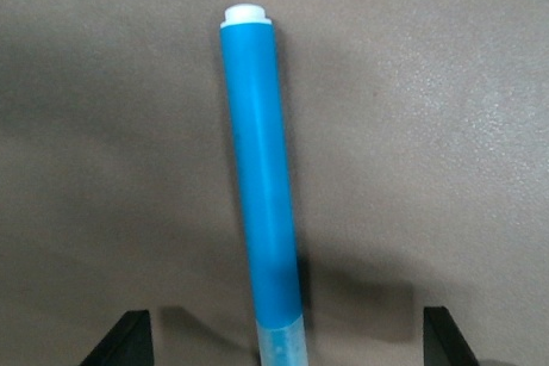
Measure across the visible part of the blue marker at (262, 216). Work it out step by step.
True span ≈ 1.4 cm
Edges: (243, 219), (292, 214)
Span in pixels = √((292 - 243)² + (219 - 214)²) = 49 px
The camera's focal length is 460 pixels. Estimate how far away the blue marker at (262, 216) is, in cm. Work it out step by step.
Depth = focal length · true span / span in pixels = 460 · 1.4 / 49 = 13.1 cm
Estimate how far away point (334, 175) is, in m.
0.142
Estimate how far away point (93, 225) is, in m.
0.145
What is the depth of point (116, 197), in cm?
14.3
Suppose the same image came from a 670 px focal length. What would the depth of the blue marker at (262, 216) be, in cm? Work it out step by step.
Depth = focal length · true span / span in pixels = 670 · 1.4 / 49 = 19.1 cm
